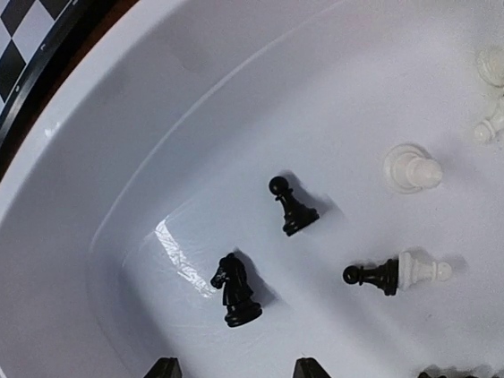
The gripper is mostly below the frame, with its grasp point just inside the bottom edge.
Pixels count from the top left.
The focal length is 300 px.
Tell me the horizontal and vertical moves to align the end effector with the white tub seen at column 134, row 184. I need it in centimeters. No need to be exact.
left by 4 cm / up by 5 cm
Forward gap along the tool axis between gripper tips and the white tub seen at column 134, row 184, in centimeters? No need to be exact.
5 cm
